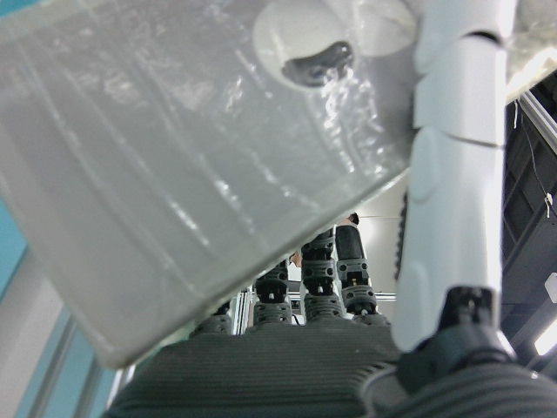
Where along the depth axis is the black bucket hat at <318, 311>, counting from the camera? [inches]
I can't find the black bucket hat in this picture.

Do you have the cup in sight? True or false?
false

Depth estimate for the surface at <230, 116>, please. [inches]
The depth is 4.5 inches.

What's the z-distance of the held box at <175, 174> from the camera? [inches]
Estimated at 4.2 inches.

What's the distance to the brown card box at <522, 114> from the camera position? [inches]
I don't see the brown card box anywhere in the frame.

